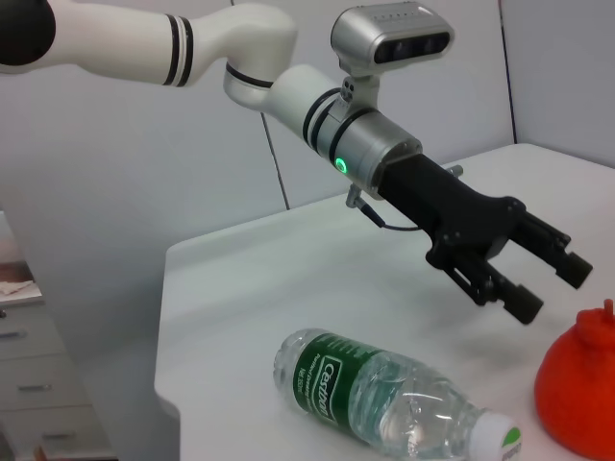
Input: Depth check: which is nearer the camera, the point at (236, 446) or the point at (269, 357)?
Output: The point at (236, 446).
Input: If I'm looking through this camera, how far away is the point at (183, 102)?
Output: 0.830 m.
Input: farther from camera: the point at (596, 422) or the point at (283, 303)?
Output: The point at (283, 303).
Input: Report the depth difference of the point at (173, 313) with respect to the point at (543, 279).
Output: 0.112 m.
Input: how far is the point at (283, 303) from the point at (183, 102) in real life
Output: 0.369 m.
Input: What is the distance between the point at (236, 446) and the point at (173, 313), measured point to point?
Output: 0.263 m.
